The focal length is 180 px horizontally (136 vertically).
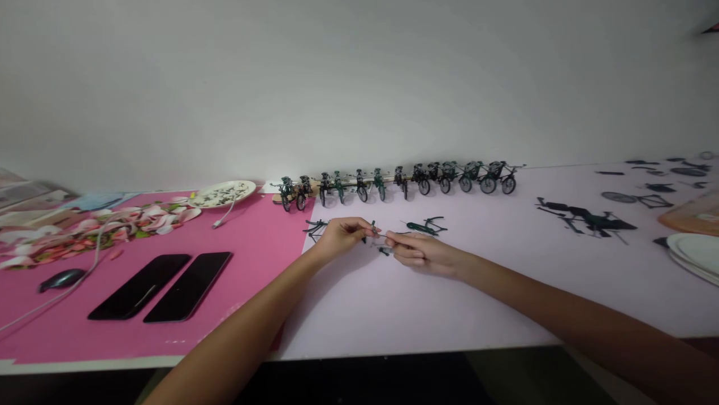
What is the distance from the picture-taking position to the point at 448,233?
42.8 cm

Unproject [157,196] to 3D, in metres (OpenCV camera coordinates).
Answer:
(-0.829, -0.034, 0.719)

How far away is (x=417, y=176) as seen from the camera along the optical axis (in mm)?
624

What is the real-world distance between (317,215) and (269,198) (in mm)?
242

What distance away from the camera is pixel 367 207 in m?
0.537

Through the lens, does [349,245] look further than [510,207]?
No

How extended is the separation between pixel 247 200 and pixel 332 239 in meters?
0.471

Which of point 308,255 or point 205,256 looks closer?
point 308,255

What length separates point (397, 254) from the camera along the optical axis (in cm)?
31.1

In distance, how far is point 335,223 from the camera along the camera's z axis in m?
0.321

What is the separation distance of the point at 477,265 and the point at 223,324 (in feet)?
1.245

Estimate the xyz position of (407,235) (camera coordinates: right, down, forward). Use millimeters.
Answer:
(88, 80, 327)

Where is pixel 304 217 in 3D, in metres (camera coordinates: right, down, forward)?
(-0.168, 0.059, 0.538)

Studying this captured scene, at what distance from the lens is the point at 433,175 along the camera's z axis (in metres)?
0.640

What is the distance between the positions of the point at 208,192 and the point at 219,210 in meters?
0.118

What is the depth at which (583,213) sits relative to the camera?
0.475 m

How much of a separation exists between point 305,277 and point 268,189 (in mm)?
527

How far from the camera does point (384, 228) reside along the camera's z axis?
1.486 feet

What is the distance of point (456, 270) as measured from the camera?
0.942ft

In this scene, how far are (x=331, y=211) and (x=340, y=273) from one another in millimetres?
240
